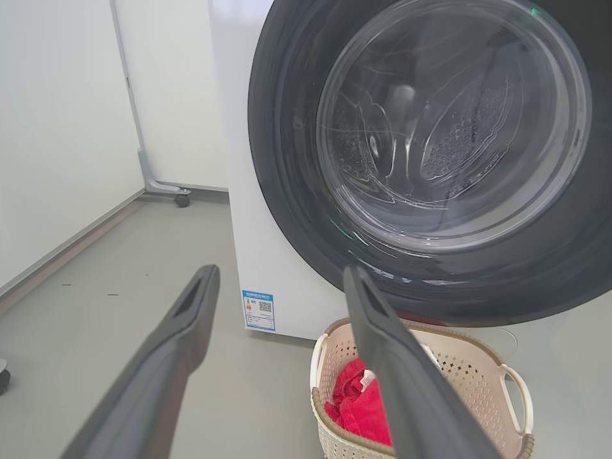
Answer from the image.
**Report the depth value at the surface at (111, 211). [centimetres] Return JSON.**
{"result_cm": 101.6}

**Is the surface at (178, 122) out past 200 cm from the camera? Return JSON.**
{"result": false}

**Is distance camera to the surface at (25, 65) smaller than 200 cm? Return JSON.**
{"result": true}

